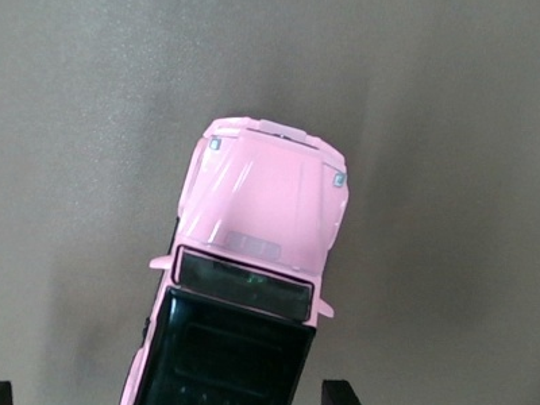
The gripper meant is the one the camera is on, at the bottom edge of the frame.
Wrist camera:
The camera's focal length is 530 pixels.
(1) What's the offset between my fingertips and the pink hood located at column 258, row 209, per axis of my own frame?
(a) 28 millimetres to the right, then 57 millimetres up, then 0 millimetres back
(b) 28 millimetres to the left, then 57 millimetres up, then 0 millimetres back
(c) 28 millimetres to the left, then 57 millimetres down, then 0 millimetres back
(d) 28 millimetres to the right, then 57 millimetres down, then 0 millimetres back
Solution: a
